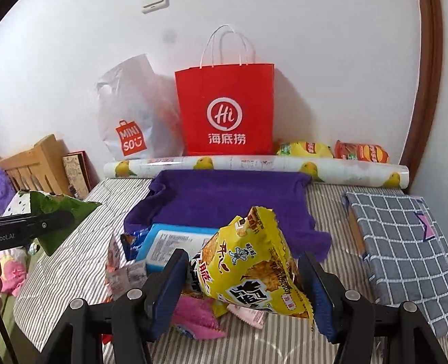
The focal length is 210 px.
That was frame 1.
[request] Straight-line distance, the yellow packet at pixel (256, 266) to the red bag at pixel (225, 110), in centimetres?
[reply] roughly 44.4 cm
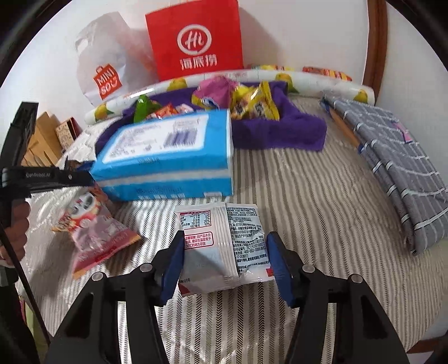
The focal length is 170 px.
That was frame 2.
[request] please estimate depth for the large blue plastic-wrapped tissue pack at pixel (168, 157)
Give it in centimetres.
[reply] Somewhere near 13.8 cm.
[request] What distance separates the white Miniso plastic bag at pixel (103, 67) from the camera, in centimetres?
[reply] About 28.4 cm from the camera.
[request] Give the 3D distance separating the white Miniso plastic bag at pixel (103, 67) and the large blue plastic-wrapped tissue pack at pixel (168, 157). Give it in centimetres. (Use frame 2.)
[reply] Somewhere around 44.2 cm.
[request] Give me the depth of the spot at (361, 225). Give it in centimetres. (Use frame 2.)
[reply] Estimated at 13.7 cm.
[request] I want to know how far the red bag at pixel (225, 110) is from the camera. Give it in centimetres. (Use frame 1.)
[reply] The camera is 47.4 cm from the red bag at pixel (225, 110).
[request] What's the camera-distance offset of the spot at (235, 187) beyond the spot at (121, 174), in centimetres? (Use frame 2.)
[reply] Estimated 3.5 cm.
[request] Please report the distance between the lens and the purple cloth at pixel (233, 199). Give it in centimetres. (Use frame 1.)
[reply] 45.1 cm, roughly.
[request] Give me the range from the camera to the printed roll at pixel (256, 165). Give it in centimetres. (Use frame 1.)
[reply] That's 47.9 cm.
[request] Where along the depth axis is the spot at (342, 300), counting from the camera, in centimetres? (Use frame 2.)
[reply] Approximately 5.6 cm.
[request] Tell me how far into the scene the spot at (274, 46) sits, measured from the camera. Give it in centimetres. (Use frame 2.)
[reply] The camera is 37.2 cm from the spot at (274, 46).
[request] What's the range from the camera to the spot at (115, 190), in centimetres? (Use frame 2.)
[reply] Around 16.7 cm.
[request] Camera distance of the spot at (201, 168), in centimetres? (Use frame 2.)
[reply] I'd say 14.5 cm.
